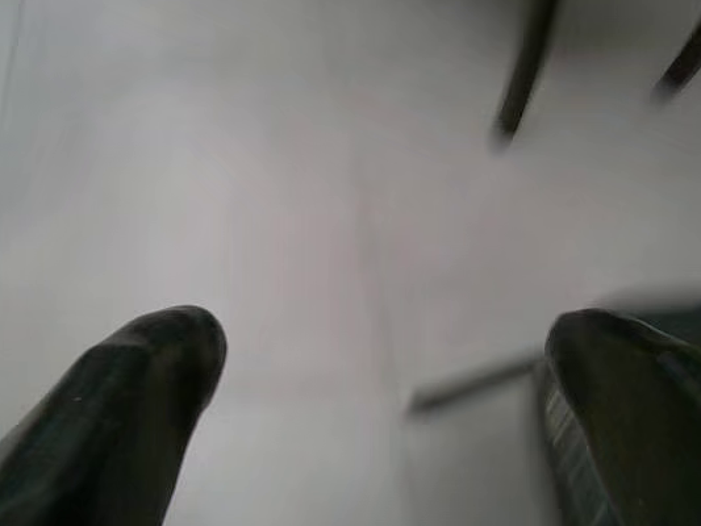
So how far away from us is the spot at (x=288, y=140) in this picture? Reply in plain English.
Close to 84.1 centimeters.
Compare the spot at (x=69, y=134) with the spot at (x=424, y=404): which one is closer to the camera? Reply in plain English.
The spot at (x=424, y=404), it seems.
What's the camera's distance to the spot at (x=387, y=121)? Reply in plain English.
I'd estimate 85.3 centimeters.
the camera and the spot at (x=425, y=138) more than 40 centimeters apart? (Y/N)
Y
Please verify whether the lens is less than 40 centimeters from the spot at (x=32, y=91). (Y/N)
N
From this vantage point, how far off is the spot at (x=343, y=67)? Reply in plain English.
The spot at (x=343, y=67) sits about 88.7 centimeters away.
